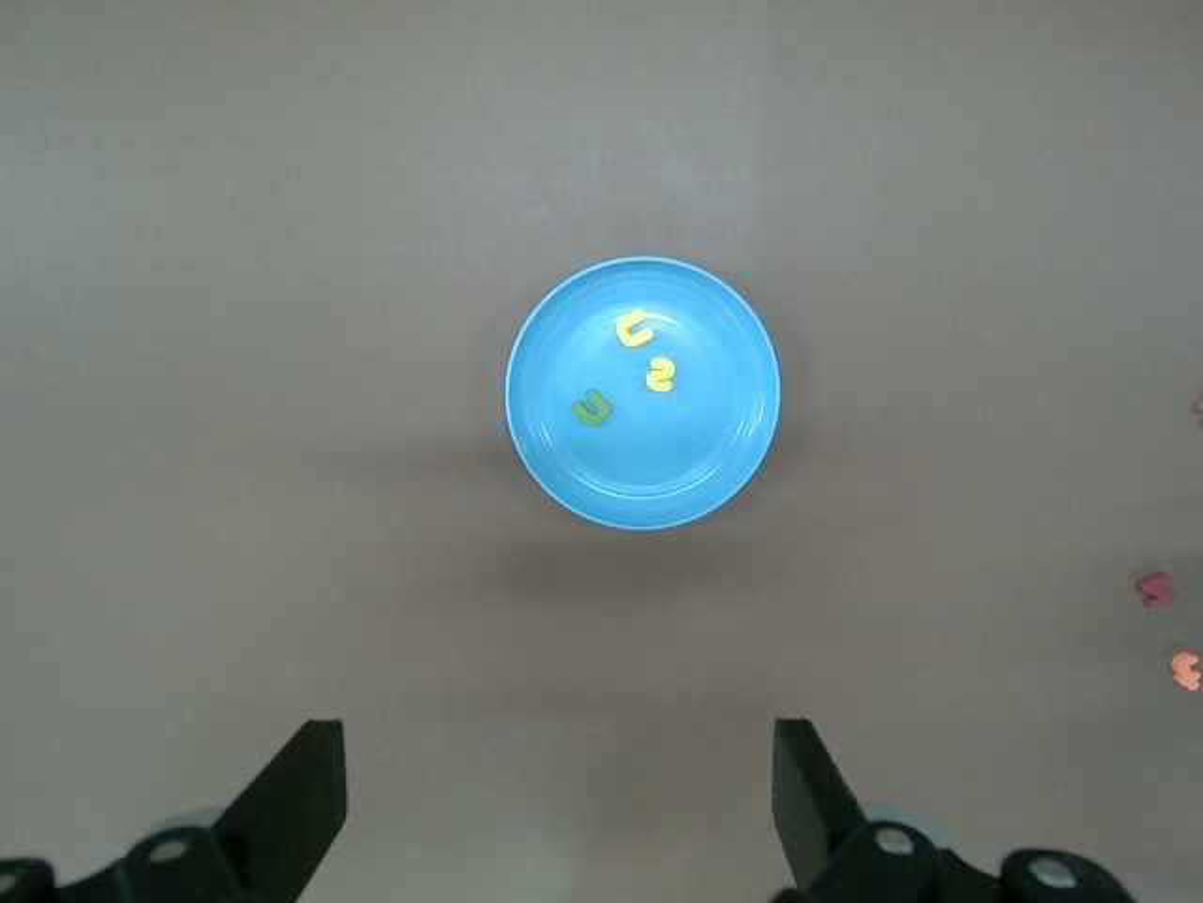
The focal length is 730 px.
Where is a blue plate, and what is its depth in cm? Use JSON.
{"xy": [641, 377], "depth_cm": 53.6}
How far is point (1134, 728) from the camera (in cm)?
60.5
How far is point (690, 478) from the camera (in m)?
0.551
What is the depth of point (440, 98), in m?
0.501
